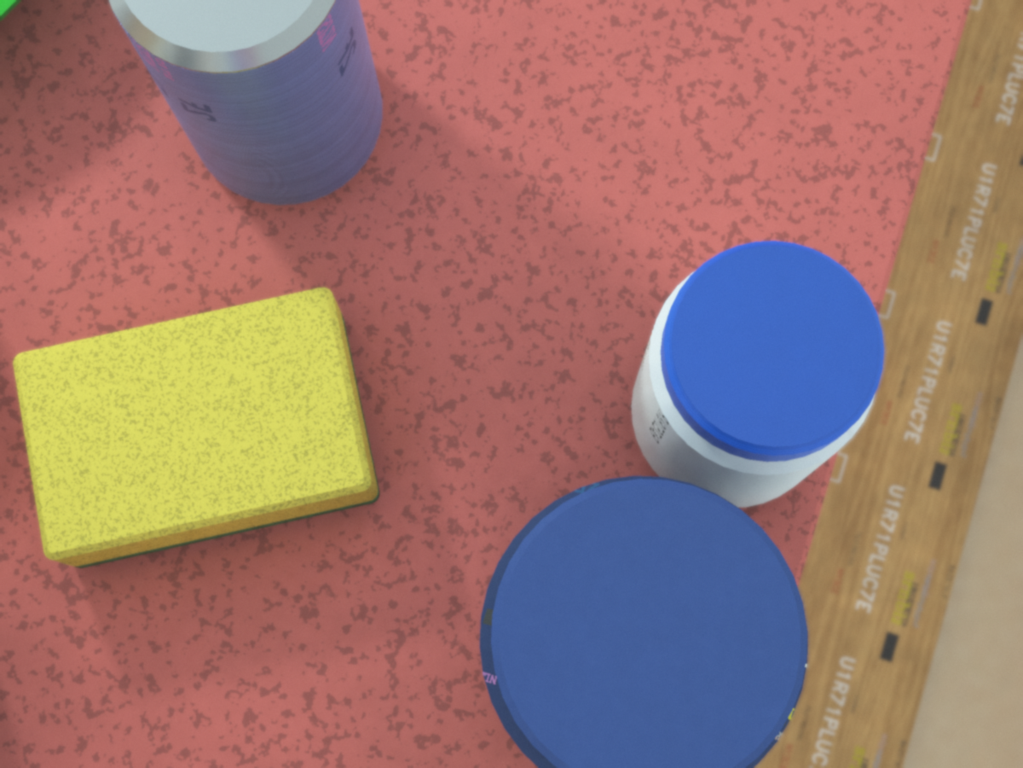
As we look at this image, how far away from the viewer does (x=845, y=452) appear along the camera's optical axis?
139.9 cm

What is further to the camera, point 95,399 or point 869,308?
point 95,399

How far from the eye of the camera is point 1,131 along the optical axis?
540 mm

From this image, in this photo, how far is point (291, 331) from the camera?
491mm

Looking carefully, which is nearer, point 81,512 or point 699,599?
point 699,599

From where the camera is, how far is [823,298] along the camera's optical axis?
422mm

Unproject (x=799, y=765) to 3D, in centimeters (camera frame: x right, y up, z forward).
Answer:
(24.7, -32.8, 134.5)

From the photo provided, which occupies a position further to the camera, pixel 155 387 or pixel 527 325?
pixel 527 325

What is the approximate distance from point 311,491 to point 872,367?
0.174 m

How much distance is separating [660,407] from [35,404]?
196mm

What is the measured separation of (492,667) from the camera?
403 mm

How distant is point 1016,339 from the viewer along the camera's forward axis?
1419 mm

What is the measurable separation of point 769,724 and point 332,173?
0.235m

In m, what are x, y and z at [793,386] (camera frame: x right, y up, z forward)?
(0.075, -0.001, 0.418)

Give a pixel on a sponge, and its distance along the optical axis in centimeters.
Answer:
(194, 429), 48.5 centimeters

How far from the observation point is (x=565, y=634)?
0.387 metres

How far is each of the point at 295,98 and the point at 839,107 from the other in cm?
19.8

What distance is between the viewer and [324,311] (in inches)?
19.38
